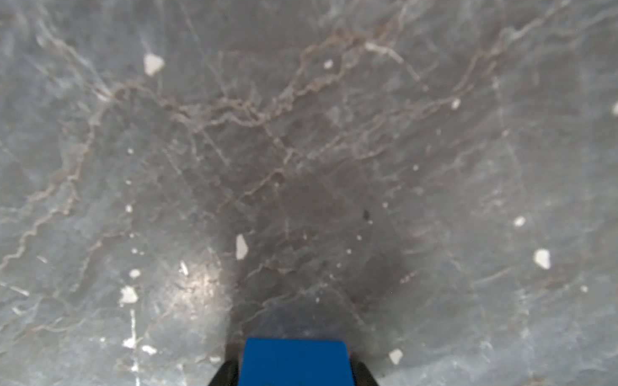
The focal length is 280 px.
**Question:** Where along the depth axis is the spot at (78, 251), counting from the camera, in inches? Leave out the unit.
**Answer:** 2.9

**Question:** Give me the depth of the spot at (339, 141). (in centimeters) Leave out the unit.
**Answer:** 6.9

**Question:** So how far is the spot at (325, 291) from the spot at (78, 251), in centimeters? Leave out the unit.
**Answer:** 7.0

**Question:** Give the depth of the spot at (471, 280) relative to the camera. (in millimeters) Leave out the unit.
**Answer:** 84

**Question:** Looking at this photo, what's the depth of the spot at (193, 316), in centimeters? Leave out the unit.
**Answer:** 8.3

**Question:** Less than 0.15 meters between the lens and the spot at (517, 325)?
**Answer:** yes

